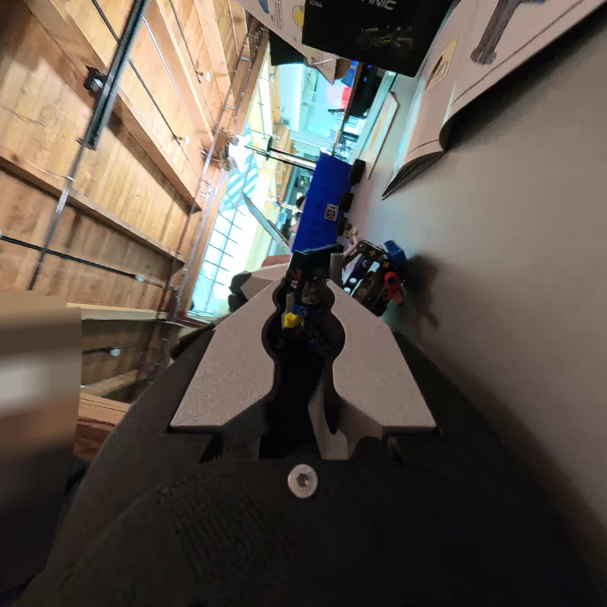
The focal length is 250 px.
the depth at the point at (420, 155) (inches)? 7.2 inches.
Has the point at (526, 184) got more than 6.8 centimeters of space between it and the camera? Yes.
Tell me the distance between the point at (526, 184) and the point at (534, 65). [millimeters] 60 millimeters.
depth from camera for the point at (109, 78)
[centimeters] 244.6 centimeters.
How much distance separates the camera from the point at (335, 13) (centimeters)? 26.2 centimeters.
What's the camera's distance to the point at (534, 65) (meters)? 0.109 meters.
